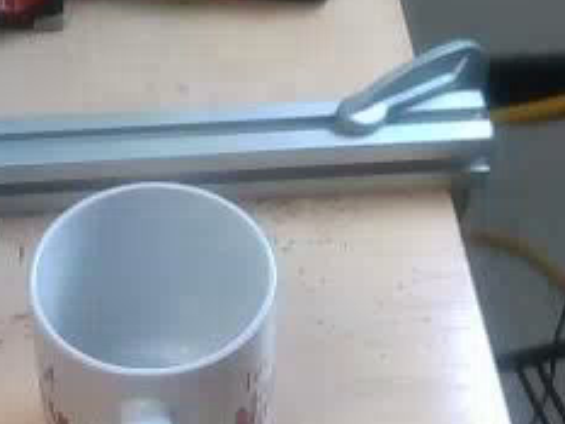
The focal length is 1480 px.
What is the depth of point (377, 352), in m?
0.561
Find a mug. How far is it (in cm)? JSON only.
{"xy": [214, 400], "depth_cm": 46.0}
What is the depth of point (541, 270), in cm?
150.8
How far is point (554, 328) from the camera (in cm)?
145.5
